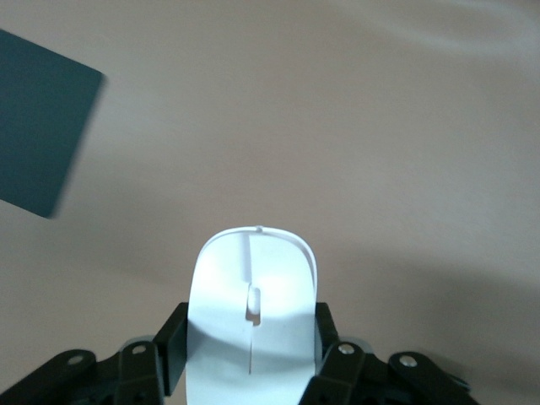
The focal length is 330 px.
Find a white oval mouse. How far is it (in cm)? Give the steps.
Pixel: (254, 286)
Edges: (188, 314), (314, 317)
Size in pixels = √((314 − 188)² + (317 − 314)²) = 126 px
Actual size ≈ 5.3 cm
Depth = focal length × actual size ÷ size in pixels = 330 × 5.3 ÷ 126 = 13.9 cm
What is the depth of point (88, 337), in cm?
44.6
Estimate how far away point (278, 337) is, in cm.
13.6
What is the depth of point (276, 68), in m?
0.419
